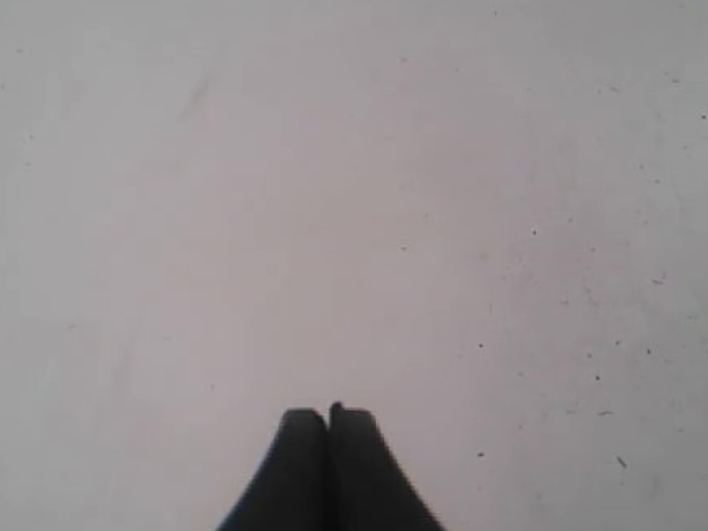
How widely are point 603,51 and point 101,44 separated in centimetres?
29.2

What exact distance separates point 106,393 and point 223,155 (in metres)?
0.137

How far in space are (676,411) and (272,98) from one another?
24.7 cm

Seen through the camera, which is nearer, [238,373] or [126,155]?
[238,373]

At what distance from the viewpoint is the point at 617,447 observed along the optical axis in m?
0.247

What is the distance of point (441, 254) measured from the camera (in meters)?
0.312

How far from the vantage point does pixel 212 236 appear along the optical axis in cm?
34.5

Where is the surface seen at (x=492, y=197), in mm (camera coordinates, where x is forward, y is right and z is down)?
(329, 56, -28)

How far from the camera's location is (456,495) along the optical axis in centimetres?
24.5

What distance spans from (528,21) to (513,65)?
0.121 ft

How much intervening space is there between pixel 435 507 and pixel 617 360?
0.255 feet

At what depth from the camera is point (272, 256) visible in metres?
0.329

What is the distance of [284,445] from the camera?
0.102 metres

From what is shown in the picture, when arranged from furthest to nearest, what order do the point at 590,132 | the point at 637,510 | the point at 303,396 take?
the point at 590,132
the point at 303,396
the point at 637,510

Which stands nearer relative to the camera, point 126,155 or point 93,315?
point 93,315

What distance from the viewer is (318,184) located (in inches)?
13.97

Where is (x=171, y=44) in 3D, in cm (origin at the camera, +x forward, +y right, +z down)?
(46.6, -10.7, -13.0)

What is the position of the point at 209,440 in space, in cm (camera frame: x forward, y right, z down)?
(27.4, -5.0, 6.0)

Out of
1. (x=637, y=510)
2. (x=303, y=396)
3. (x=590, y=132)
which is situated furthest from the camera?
(x=590, y=132)

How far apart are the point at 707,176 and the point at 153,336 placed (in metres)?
0.222

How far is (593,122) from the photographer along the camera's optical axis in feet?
1.143

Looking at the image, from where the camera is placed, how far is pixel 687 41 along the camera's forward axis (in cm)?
37.4

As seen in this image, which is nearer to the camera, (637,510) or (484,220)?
(637,510)
